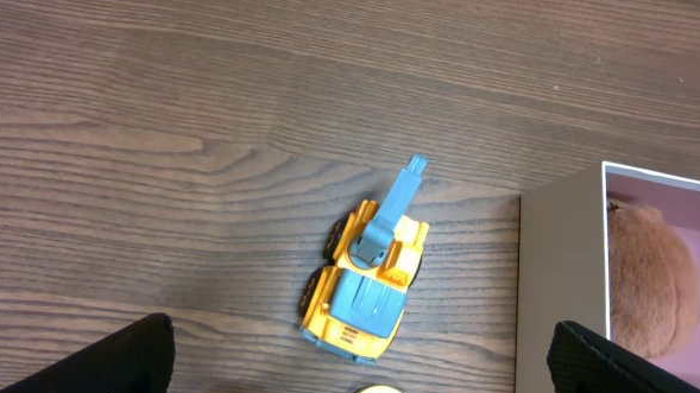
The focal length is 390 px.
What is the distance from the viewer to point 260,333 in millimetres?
267

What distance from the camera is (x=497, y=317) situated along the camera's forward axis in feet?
0.960

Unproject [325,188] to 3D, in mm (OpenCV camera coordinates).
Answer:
(-19, -6, 299)

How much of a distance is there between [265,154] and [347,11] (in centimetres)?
15.3

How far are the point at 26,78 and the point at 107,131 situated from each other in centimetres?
7.0

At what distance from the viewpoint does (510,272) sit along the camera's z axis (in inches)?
11.93

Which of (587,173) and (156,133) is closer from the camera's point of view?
(587,173)

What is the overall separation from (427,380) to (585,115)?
277 millimetres

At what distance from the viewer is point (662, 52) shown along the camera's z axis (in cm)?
38.5

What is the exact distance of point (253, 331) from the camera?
26.6 centimetres

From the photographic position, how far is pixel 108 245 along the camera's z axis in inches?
10.51

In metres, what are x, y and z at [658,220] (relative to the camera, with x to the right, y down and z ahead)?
(0.201, 0.015, 0.241)

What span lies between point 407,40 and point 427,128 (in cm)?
8.5

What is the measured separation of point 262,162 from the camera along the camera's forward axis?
297mm

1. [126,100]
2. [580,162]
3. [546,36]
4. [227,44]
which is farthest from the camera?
[546,36]

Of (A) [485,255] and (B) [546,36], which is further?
(B) [546,36]

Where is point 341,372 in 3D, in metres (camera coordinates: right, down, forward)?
(-0.006, 0.122, 0.268)

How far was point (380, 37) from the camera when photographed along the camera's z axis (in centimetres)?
34.0

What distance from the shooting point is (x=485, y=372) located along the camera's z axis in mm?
281

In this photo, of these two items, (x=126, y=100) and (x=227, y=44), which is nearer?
(x=126, y=100)

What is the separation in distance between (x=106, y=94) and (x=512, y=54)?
0.346 meters

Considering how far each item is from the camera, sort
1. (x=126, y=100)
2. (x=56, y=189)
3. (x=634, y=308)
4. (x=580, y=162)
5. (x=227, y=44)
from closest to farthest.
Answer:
1. (x=634, y=308)
2. (x=56, y=189)
3. (x=126, y=100)
4. (x=227, y=44)
5. (x=580, y=162)

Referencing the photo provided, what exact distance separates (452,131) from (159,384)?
288 millimetres
